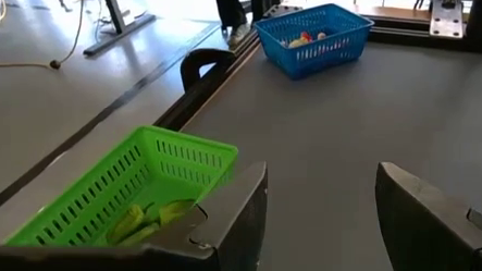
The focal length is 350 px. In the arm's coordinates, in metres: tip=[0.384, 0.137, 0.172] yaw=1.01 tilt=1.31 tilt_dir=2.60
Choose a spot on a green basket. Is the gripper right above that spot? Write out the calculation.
Green basket: pixel (125, 193)
Going straight down, the gripper lands: below the image
Offset right in the image ≈ -0.180 m
Offset up in the image ≈ 0.151 m
Image right, in the arm's axes = (cos(yaw), sin(yaw)) = (cos(1.01), sin(1.01)) = (0.532, 0.847)
Image up, in the arm's axes = (-sin(yaw), cos(yaw)) = (-0.847, 0.532)
Move = offset right * image right + offset up * image up = -0.180 * (0.532, 0.847) + 0.151 * (-0.847, 0.532) = (-0.224, -0.072) m
New position = tip + move = (0.384, 0.137) + (-0.224, -0.072) = (0.160, 0.065) m
Distance to move = sqrt((-0.224)^2 + (-0.072)^2) = 0.235 m
Lined up (within 0.02 m)? 0.235 >= 0.02, so no
